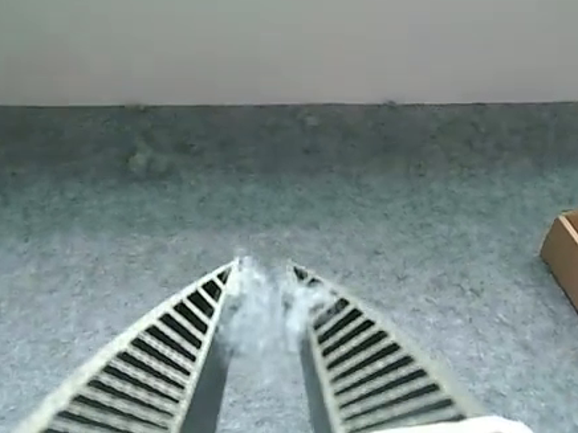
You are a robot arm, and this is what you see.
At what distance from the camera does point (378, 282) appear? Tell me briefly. It's roughly 42.7 cm from the lens.
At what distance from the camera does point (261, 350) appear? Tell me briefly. It's roughly 11.9 cm from the lens.
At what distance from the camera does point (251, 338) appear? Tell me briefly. It's roughly 11.8 cm from the lens.
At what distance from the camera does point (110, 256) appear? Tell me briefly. It's roughly 42.3 cm from the lens.
